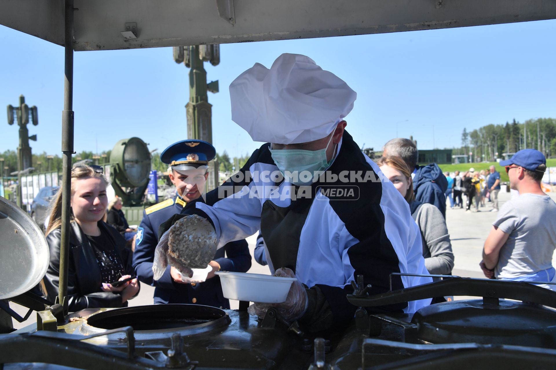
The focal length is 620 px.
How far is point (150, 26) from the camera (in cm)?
167.6
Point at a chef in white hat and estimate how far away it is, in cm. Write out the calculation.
Pixel: (313, 196)
Opposite edges: (257, 65), (371, 311)
Size in the image = √((371 − 257)² + (311 − 65)²) = 271 px
True size ≈ 69.5 cm
Distance from the camera = focal length × true size / size in the image = 620 × 69.5 / 271 = 159.0 cm
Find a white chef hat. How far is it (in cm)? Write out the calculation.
Pixel: (290, 101)
Opposite edges: (232, 102), (356, 97)
Size in the image = √((356 − 232)² + (102 − 97)²) = 124 px
True size ≈ 31.5 cm
Distance from the camera = focal length × true size / size in the image = 620 × 31.5 / 124 = 157.5 cm
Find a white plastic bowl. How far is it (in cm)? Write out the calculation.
Pixel: (254, 287)
Opposite edges: (221, 284), (289, 290)
Size in the image = √((289 − 221)² + (290 − 284)²) = 68 px
True size ≈ 15.3 cm
Distance from the camera = focal length × true size / size in the image = 620 × 15.3 / 68 = 139.5 cm
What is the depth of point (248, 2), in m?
1.629
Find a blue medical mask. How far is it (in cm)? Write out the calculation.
Pixel: (301, 164)
Opposite edges: (276, 164), (331, 161)
Size in the image = √((331 − 276)² + (164 − 161)²) = 55 px
True size ≈ 14.8 cm
Distance from the camera = focal length × true size / size in the image = 620 × 14.8 / 55 = 166.8 cm
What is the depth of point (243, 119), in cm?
162.1
